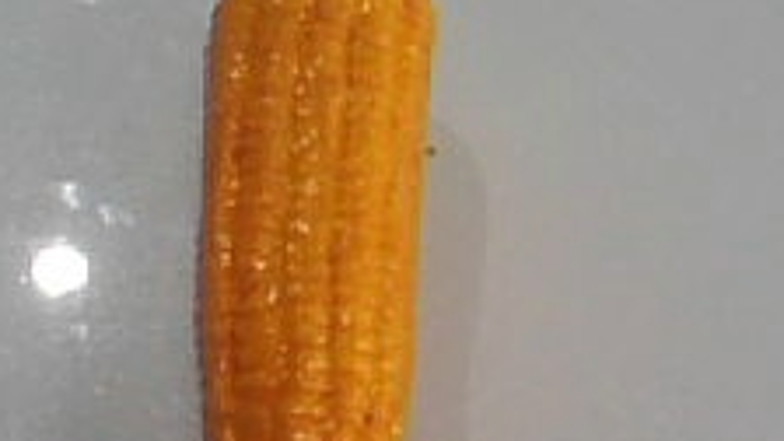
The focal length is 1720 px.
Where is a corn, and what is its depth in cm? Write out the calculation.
Location: (323, 29)
Edge pixels: (204, 253), (414, 266)
Size in the image = √((414 − 204)² + (266 − 253)²) = 210 px
Real size ≈ 3.9 cm
Distance = focal length × real size / size in the image = 1720 × 3.9 / 210 = 31.9 cm
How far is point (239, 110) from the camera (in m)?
0.332
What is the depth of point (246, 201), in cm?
32.2
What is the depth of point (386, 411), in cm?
31.2
